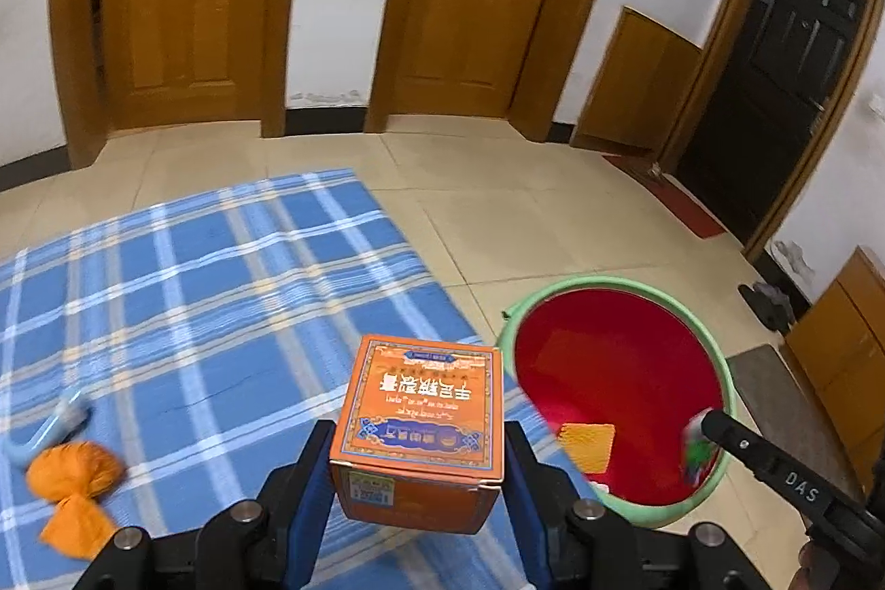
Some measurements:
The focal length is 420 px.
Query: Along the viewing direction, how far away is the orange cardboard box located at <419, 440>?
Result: It's 106 millimeters away.
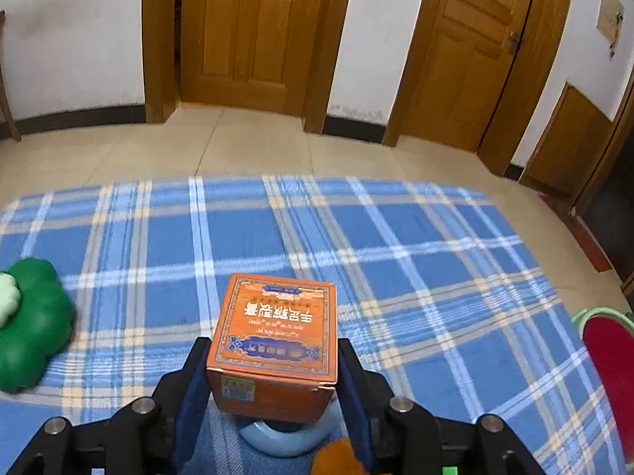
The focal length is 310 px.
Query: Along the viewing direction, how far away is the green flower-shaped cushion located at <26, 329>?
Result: It's 134 millimeters away.
